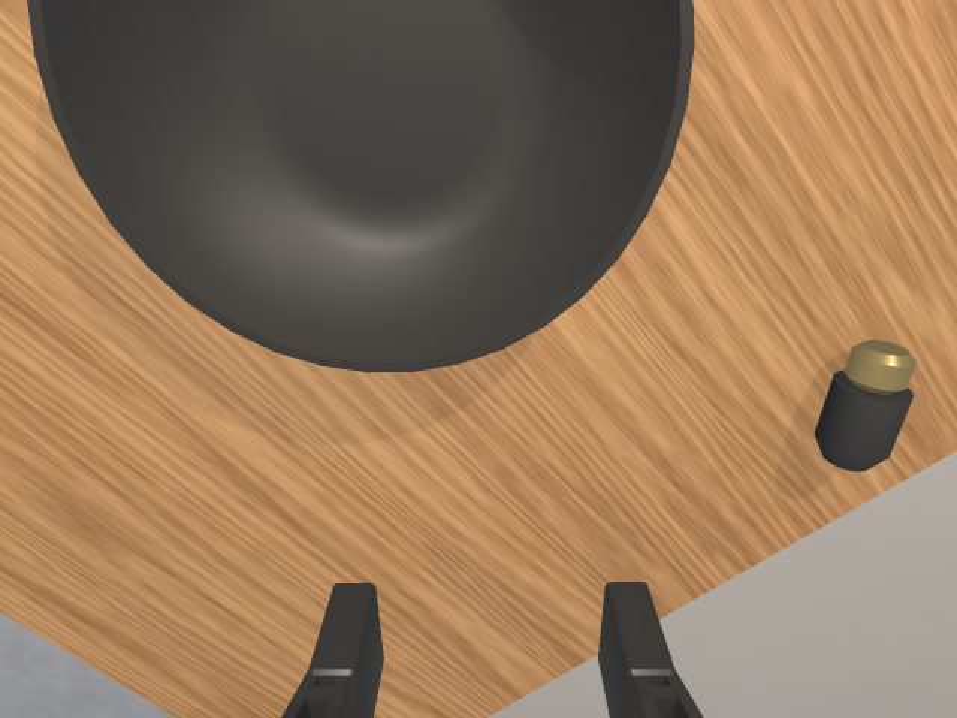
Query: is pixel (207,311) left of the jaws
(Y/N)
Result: Y.
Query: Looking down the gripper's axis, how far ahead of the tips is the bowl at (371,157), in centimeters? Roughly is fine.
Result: Around 12 cm forward.
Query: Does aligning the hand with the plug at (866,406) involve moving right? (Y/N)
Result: Y.
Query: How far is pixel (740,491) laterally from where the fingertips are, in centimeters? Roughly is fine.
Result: Looks like 10 cm to the right.
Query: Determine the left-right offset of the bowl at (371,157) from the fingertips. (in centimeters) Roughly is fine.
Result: About 4 cm to the left.
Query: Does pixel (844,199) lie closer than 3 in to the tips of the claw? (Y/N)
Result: N.
